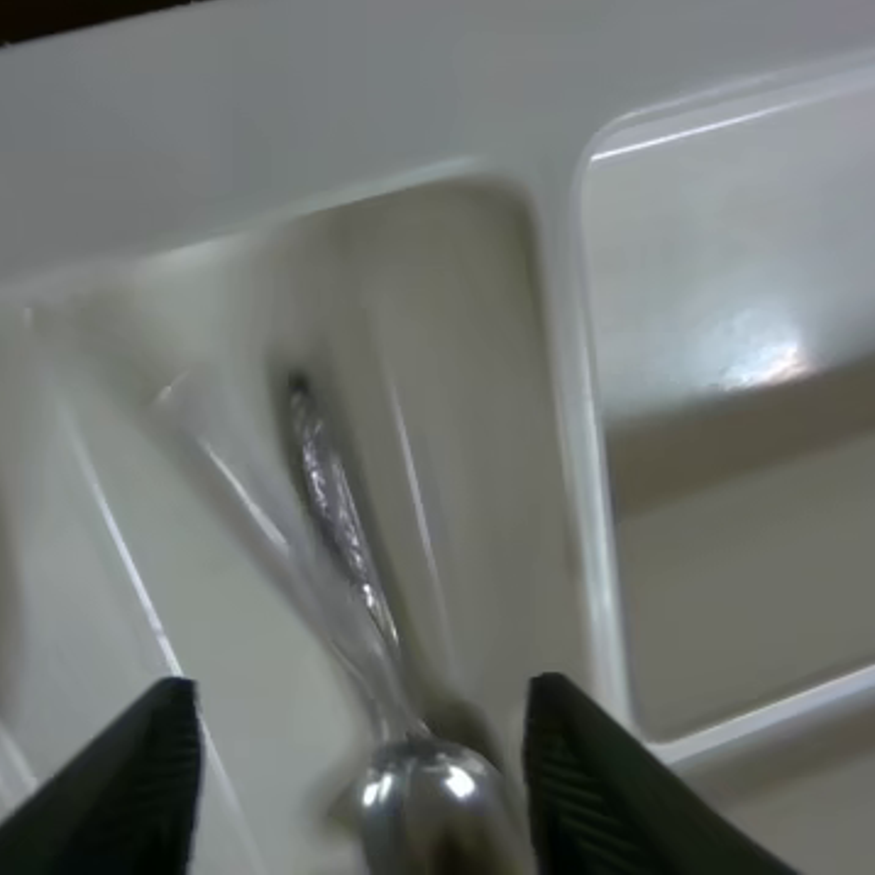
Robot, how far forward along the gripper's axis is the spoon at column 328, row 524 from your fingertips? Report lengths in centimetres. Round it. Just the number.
6
